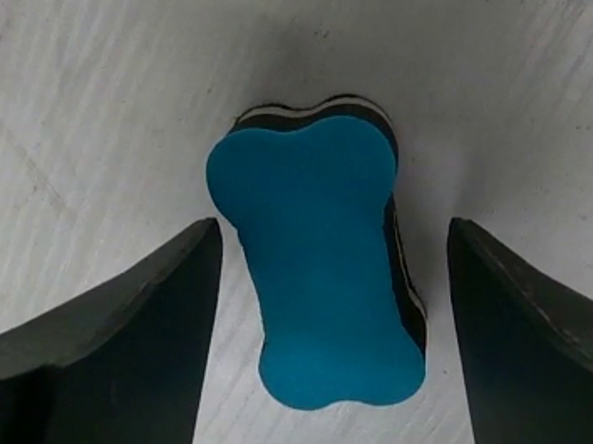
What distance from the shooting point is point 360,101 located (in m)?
0.15

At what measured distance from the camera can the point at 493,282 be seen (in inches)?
4.27

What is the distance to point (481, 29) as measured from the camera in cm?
13.9

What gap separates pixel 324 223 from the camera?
0.456ft

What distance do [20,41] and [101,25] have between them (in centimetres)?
2.0

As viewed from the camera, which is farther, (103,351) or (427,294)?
(427,294)

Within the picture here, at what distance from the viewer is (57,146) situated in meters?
0.17

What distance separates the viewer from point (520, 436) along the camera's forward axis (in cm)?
9.4

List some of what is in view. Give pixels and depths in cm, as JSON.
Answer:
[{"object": "blue bone-shaped eraser", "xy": [322, 278], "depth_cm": 14.5}]

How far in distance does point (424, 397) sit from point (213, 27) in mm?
113

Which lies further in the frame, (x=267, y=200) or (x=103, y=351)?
(x=267, y=200)

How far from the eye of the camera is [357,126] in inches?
5.13

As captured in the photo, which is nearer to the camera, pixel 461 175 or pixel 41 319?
pixel 41 319

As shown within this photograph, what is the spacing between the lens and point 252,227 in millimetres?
142

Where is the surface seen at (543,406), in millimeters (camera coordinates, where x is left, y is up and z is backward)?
(-32, -23, -84)

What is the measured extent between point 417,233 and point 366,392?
1.56 inches

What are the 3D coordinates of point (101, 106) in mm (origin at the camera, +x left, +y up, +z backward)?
(48, 28, -161)

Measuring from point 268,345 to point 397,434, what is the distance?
6.0 centimetres
